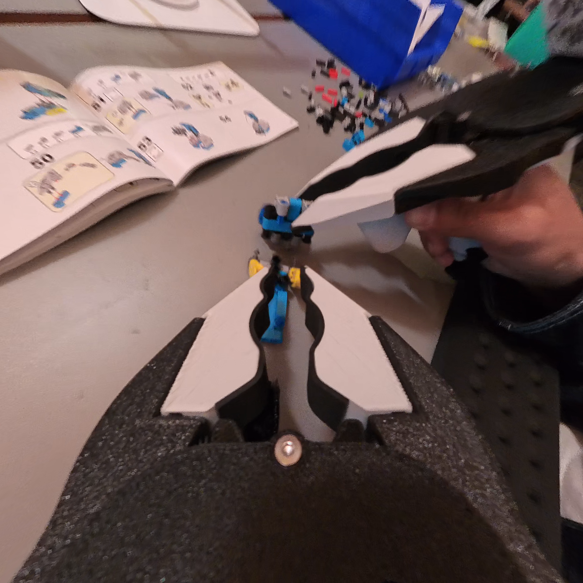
Distance of pixel (55, 463) relative to the open instruction booklet seen at (126, 142)? Tell me briefly. -> Estimated: 218 mm.
Estimate the distance between the camera and the open instruction booklet seen at (126, 142). Tell me briefly. -> 197 mm.
Estimate how far from the lens pixel (255, 195) is. Tell me briefly. -> The depth is 230 mm.
Estimate the distance that separates the grey table seen at (189, 284) and pixel (414, 288). Tell me briefly. -> My estimate is 207 mm.
What's the depth of the blue box seen at (378, 34) in this frame? Tell me briefly. -> 365 mm from the camera.
The grey table seen at (189, 284) closer than pixel (196, 76)? -> Yes.
